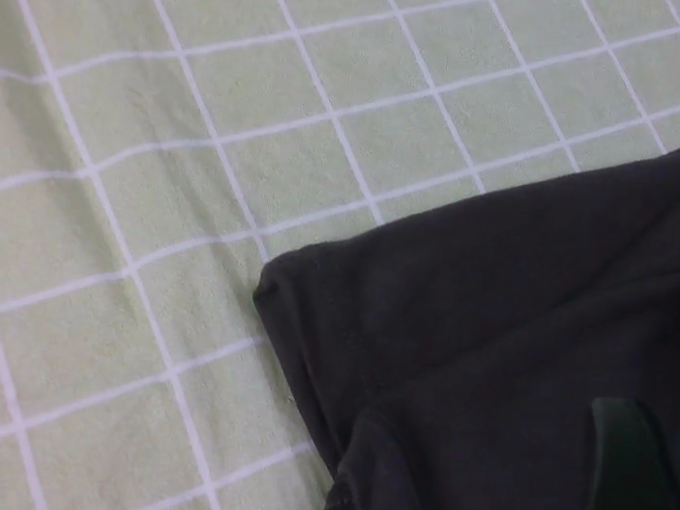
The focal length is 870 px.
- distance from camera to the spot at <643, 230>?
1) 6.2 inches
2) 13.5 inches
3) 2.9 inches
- 2) 13.5 inches
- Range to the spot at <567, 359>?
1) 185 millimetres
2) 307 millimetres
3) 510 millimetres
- 2) 307 millimetres
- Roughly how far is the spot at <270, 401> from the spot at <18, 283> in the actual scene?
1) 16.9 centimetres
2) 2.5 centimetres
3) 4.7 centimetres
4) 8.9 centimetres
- 4) 8.9 centimetres
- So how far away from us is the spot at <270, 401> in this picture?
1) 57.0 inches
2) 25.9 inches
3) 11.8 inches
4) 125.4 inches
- 3) 11.8 inches
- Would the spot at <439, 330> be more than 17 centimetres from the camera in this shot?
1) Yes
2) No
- 1) Yes
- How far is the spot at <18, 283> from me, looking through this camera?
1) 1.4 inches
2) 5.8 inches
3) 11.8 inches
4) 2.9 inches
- 3) 11.8 inches
